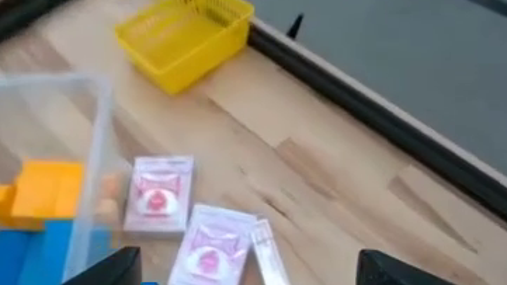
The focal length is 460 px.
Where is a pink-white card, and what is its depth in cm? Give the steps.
Position in the image: (209, 264)
Edges: (181, 244), (245, 261)
Size in pixels = sqrt((245 - 181)**2 + (261 - 244)**2) = 66 px
True size ~ 6.5 cm
Distance from the camera = focal length * true size / size in pixels = 460 * 6.5 / 66 = 45.3 cm
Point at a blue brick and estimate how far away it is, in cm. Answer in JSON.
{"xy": [3, 266], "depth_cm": 44.8}
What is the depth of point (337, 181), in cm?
48.7
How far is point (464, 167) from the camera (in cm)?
46.1
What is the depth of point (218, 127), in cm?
54.7
